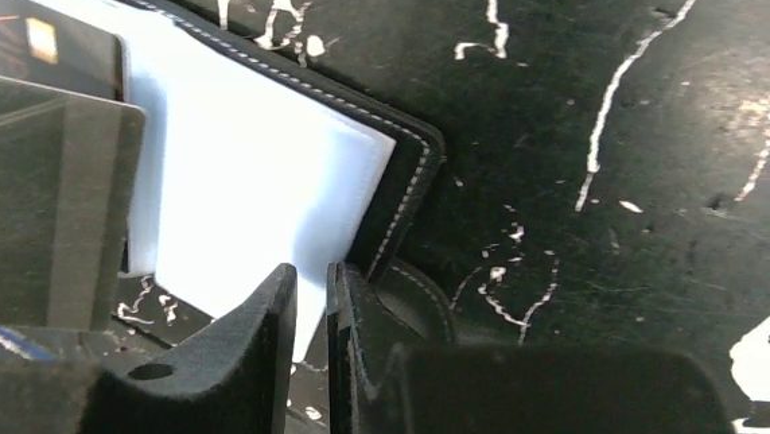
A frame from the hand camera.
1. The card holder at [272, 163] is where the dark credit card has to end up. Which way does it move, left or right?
right
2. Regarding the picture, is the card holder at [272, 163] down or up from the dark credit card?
down
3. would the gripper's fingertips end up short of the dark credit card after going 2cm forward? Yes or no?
yes
